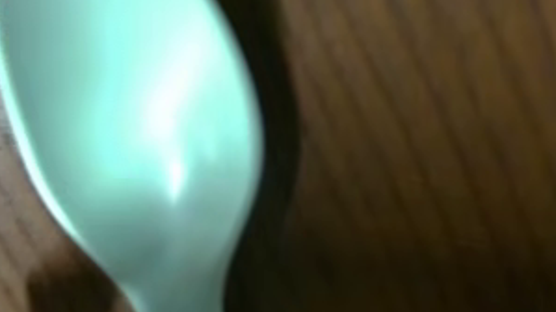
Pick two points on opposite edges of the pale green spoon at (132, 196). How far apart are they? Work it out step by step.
True size ≈ 3.1 cm
Edges: (59, 221), (262, 154)
Size in pixels = sqrt((262 - 59)^2 + (221 - 154)^2) = 214 px
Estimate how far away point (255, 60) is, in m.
0.082
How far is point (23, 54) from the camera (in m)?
0.077
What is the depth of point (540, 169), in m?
0.083
